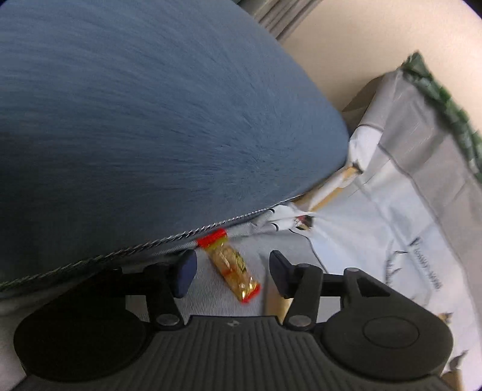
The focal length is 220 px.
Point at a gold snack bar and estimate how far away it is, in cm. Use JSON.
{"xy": [232, 267], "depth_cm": 19.5}
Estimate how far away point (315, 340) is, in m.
0.051
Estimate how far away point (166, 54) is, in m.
0.053
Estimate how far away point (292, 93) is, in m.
0.129
